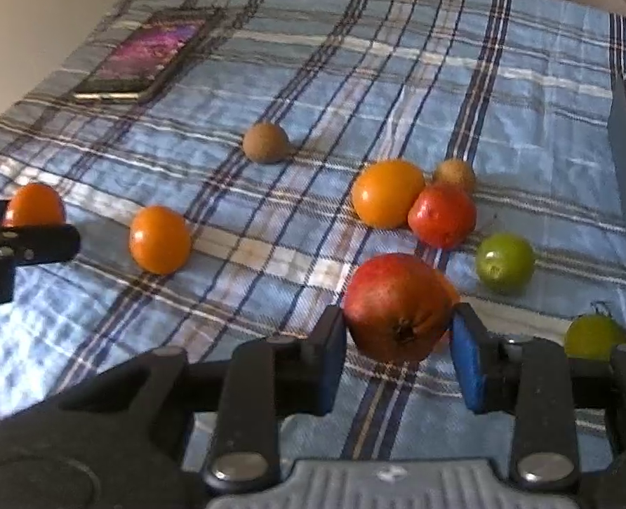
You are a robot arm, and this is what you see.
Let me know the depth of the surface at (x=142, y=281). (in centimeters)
about 25.1cm
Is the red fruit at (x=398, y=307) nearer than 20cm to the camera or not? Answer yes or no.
yes
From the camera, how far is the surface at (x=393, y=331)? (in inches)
about 5.4in
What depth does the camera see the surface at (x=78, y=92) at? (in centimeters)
about 38.1cm
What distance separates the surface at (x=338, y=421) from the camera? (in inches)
about 7.4in
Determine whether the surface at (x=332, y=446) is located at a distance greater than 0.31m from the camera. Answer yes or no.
no
